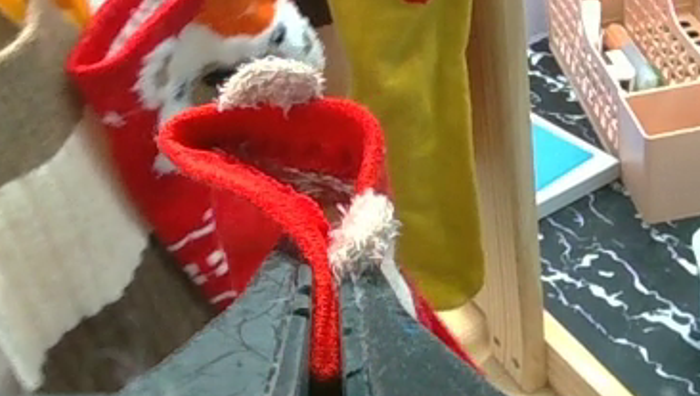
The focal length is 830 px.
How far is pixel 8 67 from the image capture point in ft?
0.529

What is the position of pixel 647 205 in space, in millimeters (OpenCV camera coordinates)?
(243, 6, 678)

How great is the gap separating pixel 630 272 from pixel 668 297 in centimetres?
3.7

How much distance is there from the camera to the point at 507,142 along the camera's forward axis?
17.07 inches

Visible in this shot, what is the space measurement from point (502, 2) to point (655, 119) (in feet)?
1.175

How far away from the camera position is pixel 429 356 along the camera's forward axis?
90mm

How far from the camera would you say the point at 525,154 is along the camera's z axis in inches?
17.40

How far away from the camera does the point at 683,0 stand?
908mm

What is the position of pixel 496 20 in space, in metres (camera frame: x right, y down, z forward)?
(0.069, -0.084, 0.388)

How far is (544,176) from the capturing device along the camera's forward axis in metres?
0.734

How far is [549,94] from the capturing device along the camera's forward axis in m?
0.853

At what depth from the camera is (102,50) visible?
0.176 metres

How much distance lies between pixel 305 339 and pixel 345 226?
0.122 ft

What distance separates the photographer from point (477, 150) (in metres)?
0.456

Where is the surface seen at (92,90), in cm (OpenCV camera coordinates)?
(-5.5, -2.3, 17.4)

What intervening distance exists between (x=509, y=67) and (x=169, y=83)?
0.252m
